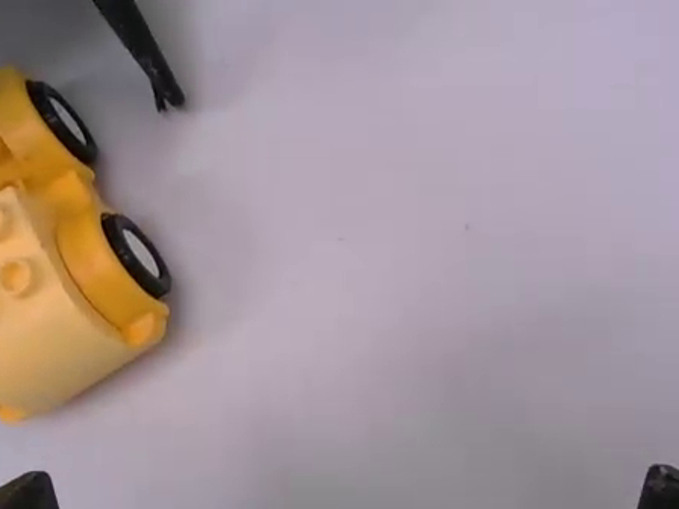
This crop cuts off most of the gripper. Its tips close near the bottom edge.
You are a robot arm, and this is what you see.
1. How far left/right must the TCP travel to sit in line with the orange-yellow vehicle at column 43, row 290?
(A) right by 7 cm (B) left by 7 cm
(B) left by 7 cm
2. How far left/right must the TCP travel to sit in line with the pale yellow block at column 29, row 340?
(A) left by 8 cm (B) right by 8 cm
(A) left by 8 cm
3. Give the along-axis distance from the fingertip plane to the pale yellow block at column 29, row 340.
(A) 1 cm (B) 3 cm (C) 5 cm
(C) 5 cm
